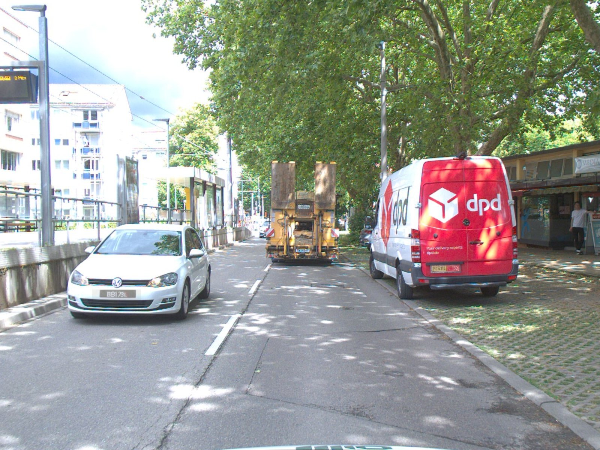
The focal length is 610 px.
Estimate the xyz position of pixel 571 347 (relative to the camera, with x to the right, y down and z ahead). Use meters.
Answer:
(3.22, 1.39, 7.11)

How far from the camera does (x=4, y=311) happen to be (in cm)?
925

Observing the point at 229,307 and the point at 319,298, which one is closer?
the point at 229,307

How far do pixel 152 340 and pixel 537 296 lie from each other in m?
7.41

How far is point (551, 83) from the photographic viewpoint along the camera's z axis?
21.5 m

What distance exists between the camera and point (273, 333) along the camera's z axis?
8339 mm

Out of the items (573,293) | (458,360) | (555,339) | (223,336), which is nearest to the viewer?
(458,360)

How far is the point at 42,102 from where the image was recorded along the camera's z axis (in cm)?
1117

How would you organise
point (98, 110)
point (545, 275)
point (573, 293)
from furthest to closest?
point (98, 110) > point (545, 275) > point (573, 293)

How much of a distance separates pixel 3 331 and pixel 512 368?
6612 millimetres

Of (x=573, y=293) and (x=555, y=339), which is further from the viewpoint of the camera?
(x=573, y=293)

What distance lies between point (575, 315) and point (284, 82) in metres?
10.4

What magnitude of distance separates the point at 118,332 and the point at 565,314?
21.6ft

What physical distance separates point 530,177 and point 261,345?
23.8 m

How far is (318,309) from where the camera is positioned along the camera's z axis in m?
10.9

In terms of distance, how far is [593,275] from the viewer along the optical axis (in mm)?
14779

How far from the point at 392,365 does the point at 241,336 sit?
251cm

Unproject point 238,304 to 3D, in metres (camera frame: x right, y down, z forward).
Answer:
(-1.14, 1.42, 11.31)

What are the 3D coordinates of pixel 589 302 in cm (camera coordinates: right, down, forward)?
(503, 129, 1042)

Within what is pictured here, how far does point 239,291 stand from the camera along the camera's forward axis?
13.4 metres

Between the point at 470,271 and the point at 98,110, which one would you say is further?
the point at 98,110

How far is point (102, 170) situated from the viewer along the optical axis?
2748 inches

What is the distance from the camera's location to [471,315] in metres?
9.66
